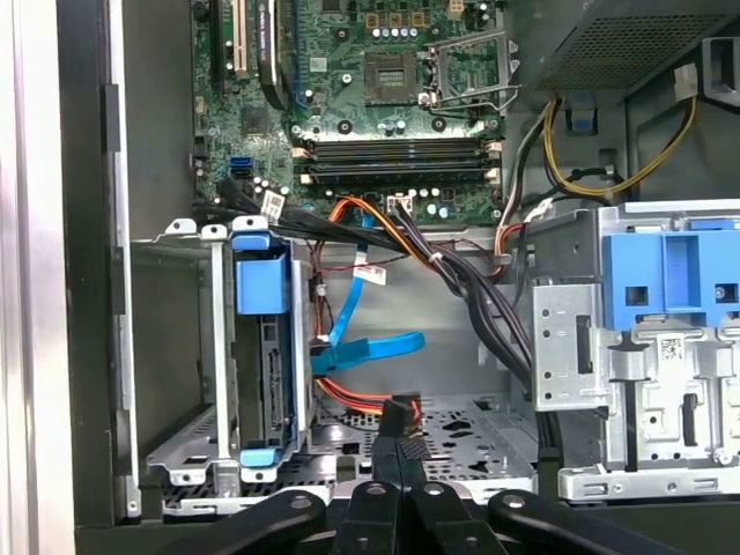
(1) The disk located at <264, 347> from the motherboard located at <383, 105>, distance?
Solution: Around 0.229 metres.
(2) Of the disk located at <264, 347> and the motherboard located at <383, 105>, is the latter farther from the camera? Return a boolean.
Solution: true
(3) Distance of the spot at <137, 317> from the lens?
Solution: It's about 0.261 metres away.
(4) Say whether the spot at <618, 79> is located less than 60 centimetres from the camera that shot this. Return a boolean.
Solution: true
